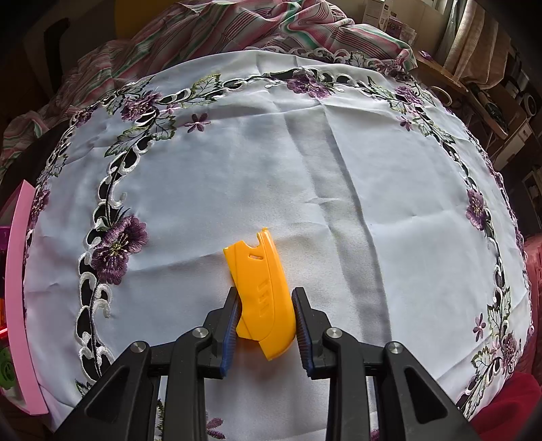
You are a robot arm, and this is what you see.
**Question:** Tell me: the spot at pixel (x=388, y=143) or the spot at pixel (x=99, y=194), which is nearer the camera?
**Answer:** The spot at pixel (x=99, y=194).

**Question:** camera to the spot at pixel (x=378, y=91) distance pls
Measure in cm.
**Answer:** About 24.8 cm.

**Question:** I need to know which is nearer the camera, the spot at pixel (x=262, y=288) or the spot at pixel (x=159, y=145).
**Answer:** The spot at pixel (x=262, y=288).

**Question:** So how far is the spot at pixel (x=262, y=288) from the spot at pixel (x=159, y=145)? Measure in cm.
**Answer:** About 17.3 cm.

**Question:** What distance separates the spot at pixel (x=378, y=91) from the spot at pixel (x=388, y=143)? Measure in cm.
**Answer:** About 13.5 cm.

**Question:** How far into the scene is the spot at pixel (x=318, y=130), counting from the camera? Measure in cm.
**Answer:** About 18.8 cm.

